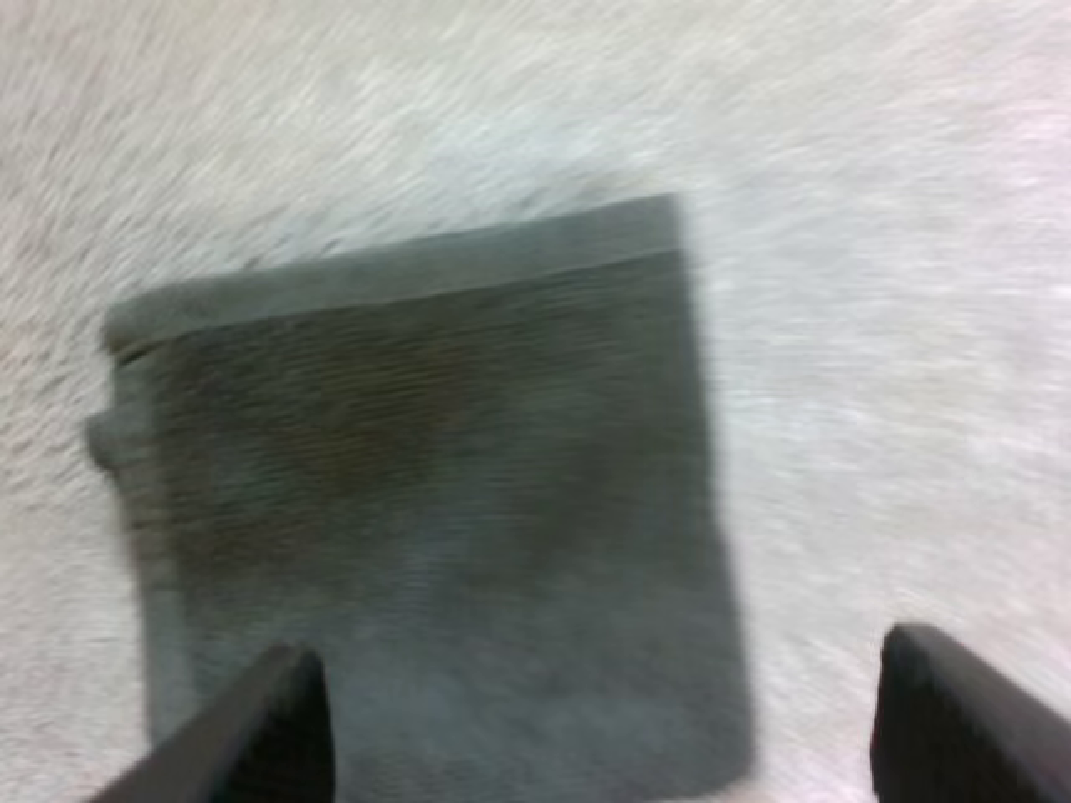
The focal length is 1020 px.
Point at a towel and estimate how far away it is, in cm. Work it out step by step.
Pixel: (419, 460)
Edges: (139, 575), (714, 491)
Size in pixels = sqrt((714 - 139)**2 + (575 - 491)**2) = 581 px
Actual size ~ 14.7 cm
Depth = focal length * actual size / size in pixels = 1020 * 14.7 / 581 = 25.8 cm
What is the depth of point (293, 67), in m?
0.256
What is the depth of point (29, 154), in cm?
25.4
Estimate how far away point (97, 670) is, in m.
0.266
